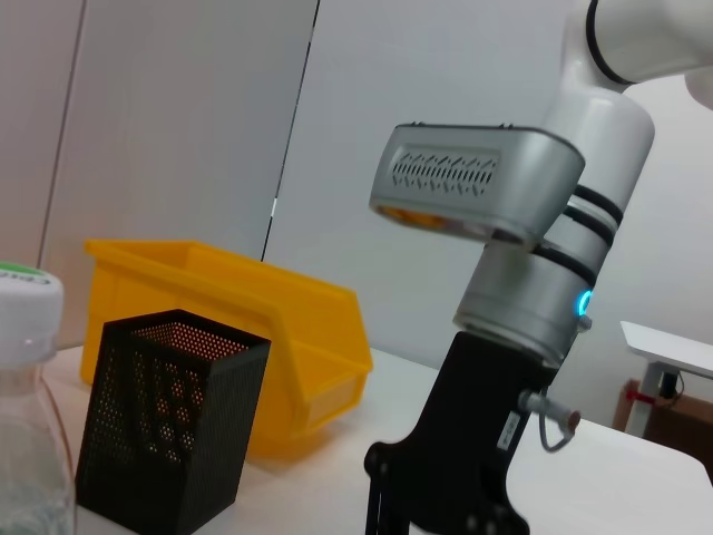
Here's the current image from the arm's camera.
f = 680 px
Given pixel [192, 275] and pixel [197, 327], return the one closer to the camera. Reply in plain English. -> Pixel [197, 327] is in front.
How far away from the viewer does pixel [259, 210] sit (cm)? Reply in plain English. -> Looks like 91.9 cm.
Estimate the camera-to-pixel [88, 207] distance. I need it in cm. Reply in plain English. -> Approximately 62.4 cm.
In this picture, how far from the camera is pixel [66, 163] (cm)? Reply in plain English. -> Close to 58.6 cm.
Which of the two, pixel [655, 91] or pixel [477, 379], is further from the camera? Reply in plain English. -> The more distant is pixel [655, 91].
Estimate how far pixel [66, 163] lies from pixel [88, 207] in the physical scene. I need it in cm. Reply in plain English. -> About 5.1 cm.
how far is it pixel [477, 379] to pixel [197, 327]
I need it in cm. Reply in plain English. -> Around 19.1 cm.
